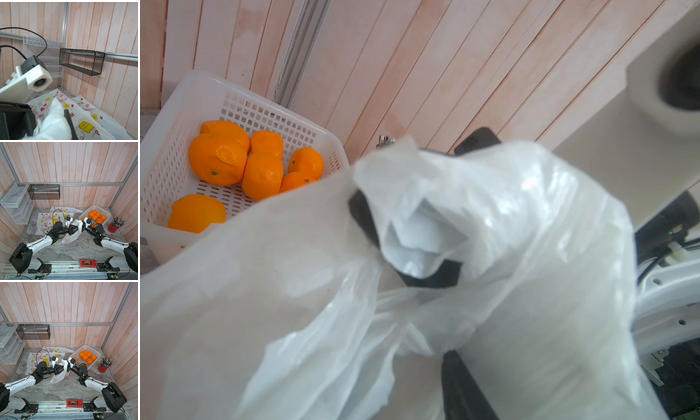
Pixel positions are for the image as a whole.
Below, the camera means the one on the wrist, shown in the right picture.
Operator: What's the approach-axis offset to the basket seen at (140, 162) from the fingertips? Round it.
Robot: 7 inches.
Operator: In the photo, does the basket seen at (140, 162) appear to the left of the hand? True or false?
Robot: True.
